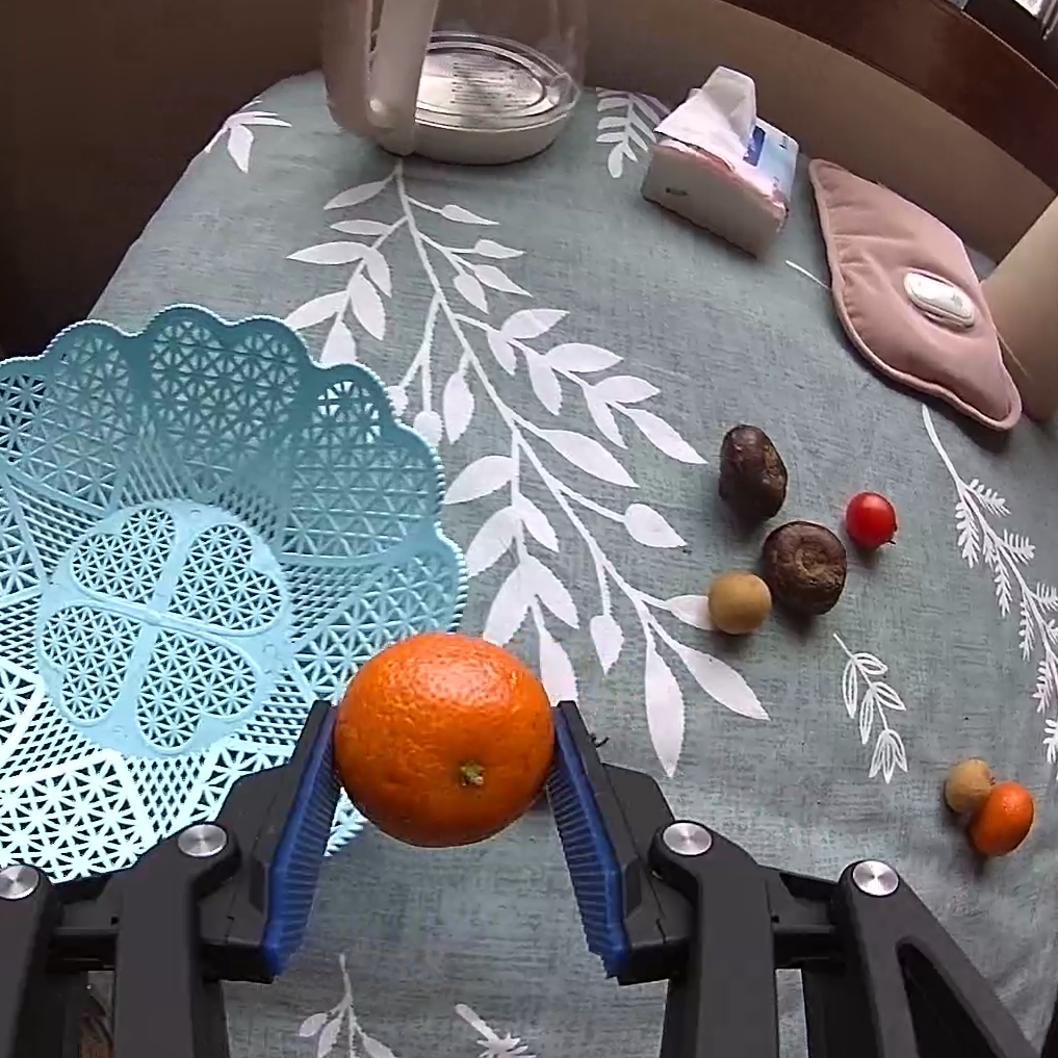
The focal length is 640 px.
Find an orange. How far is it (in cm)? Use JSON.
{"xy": [443, 740], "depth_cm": 9.6}
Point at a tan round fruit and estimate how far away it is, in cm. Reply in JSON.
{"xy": [738, 598], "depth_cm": 23.8}
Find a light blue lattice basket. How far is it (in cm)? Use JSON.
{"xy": [165, 533], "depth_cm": 23.8}
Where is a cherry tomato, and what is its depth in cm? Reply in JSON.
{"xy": [871, 519], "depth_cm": 26.1}
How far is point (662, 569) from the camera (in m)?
0.260
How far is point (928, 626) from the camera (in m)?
0.263
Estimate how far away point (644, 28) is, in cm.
39.3
